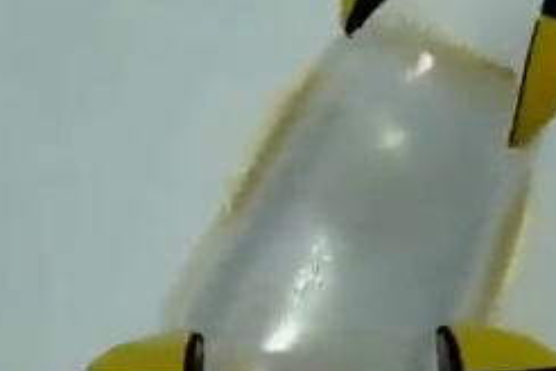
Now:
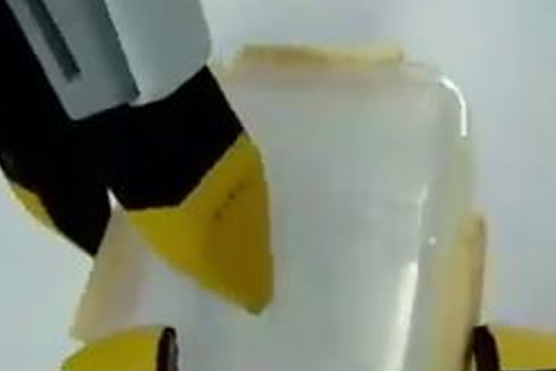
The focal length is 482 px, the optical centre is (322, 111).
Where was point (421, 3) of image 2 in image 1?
[497, 30]
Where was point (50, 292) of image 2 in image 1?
[114, 148]
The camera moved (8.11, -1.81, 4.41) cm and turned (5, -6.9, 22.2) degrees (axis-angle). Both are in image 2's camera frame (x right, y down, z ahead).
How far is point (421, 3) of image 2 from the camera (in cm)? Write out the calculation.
Same point in image 1: (497, 30)
Lens distortion: too large to triangulate
Depth by eye ≈ 27.9 cm
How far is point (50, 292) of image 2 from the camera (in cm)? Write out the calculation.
Same point in image 1: (114, 148)
Lens distortion: too large to triangulate
Depth by eye ≈ 21.8 cm
